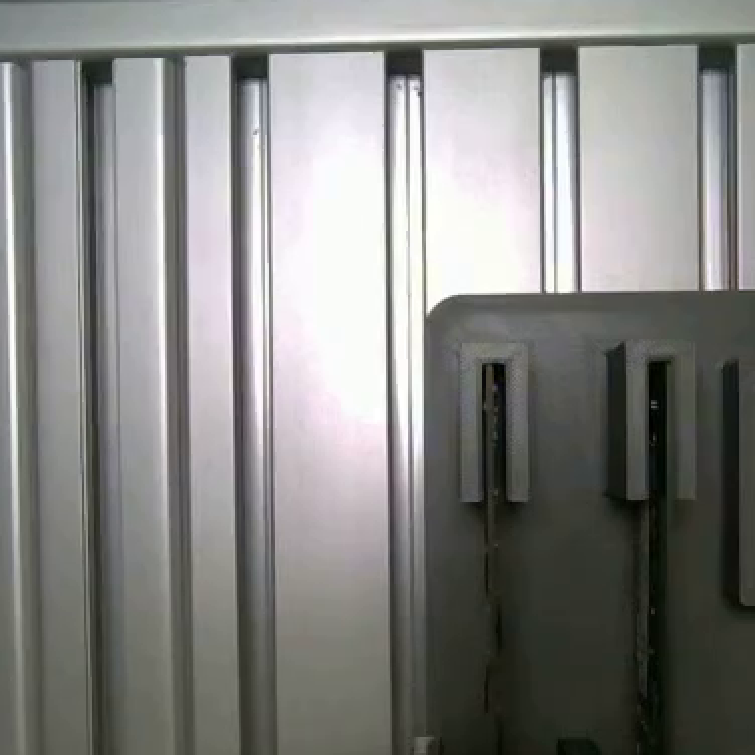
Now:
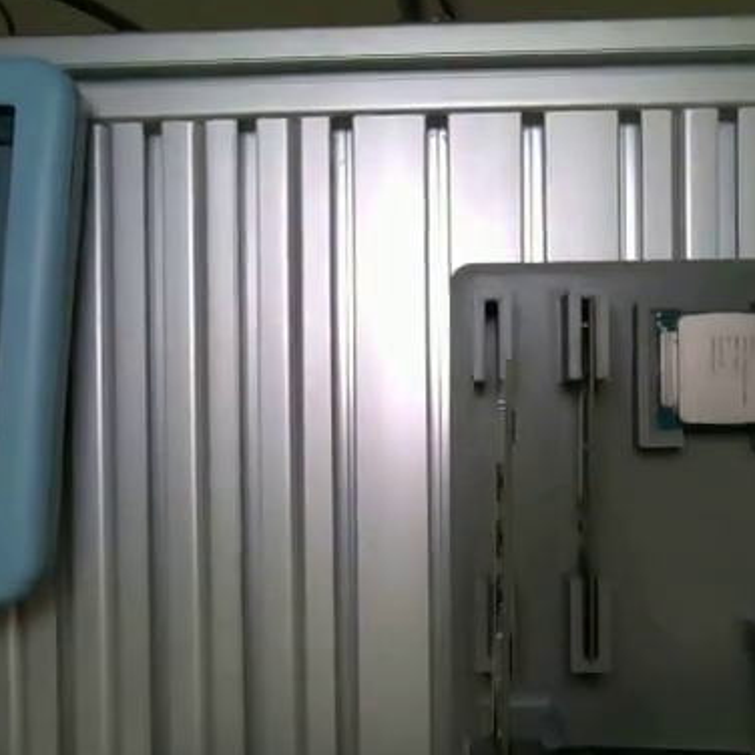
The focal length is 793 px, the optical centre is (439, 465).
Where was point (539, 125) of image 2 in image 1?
[568, 67]
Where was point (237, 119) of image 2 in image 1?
[83, 59]
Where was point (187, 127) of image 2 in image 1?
[2, 70]
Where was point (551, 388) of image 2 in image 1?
[592, 498]
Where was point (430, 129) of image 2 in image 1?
[394, 73]
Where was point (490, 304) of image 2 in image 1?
[492, 369]
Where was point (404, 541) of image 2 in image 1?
[351, 740]
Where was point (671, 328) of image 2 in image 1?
out of view
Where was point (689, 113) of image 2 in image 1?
out of view
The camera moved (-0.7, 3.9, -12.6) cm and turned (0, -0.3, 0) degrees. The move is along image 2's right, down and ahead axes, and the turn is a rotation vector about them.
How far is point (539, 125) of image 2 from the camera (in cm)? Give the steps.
In image 1: (568, 67)
Lens distortion: small
Without the rotation = (568, 67) rotated by (0, 0.3, 0) degrees = (572, 67)
Disparity in y = 67 - 125 = -58 px
Pixels from centre = 67 - 465 = -398 px
Depth = (focal length · move down - pixels from centre · move ahead) / disparity = (793 · 3.9 - (-398) · (-12.6)) / (-58) = (3092.7 - 5014.8) / (-58) = -1922.1 / (-58) = 33.1 cm
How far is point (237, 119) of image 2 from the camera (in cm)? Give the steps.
In image 1: (83, 59)
Lens distortion: small
Without the rotation = (83, 59) rotated by (0, 0.3, 0) degrees = (88, 60)
Disparity in x = 88 - 237 = -149 px
Pixels from centre = 88 - 439 = -351 px
Depth = (focal length · move right - pixels from centre · move ahead) / disparity = (793 · (-0.7) - (-351) · (-12.6)) / (-149) = (-555.1 - 4422.6) / (-149) = -4977.7 / (-149) = 33.4 cm
